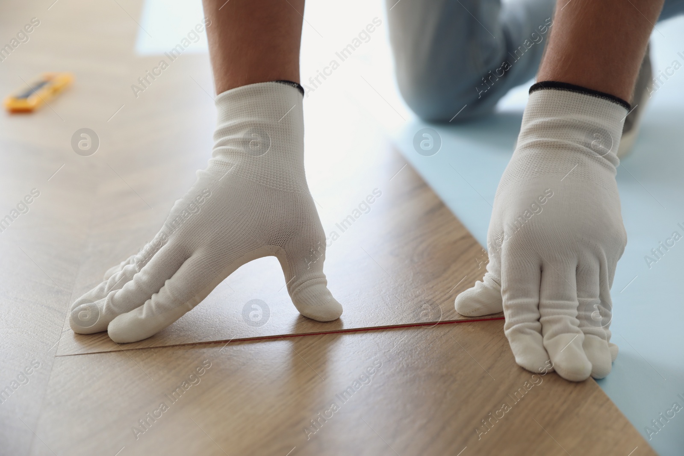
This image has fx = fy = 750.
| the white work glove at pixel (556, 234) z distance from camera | 20.5 in |
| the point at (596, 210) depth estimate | 20.7 in |
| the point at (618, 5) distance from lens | 20.9 in |
